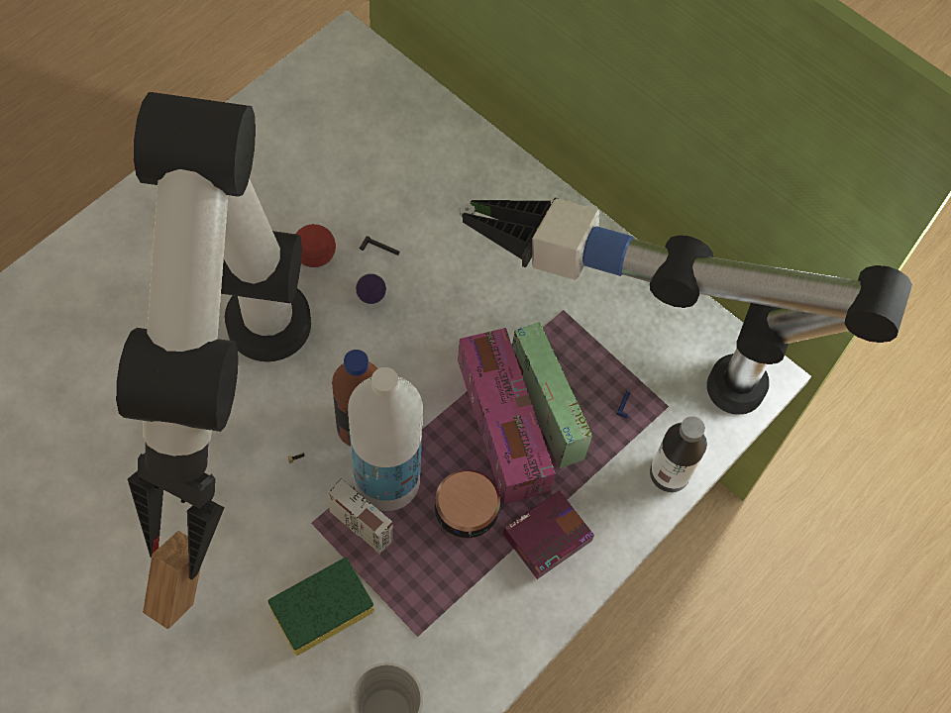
Q1. Quick one: depth of the box @ (551,396)? No need to be exact.
A1. roughly 1.7 m

Q2. The surface at (795,66) or the ball @ (370,288), farther from camera?
A2. the ball @ (370,288)

Q3. How far from the camera would you say the block @ (169,582) is? No need to be exact.
A3. roughly 1.4 m

